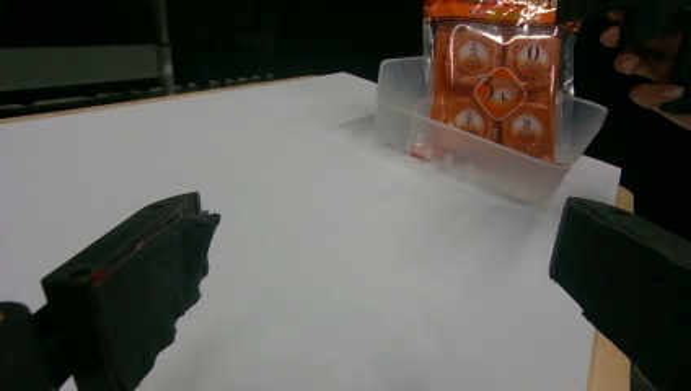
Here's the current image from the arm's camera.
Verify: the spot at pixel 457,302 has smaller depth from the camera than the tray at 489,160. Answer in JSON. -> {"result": true}
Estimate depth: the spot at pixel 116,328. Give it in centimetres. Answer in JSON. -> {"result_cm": 6.1}
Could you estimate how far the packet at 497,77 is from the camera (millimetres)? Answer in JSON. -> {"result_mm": 388}
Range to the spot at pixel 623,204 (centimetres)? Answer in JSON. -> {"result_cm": 43.4}
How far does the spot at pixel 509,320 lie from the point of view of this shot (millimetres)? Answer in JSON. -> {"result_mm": 232}
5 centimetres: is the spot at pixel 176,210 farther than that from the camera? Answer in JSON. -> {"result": true}
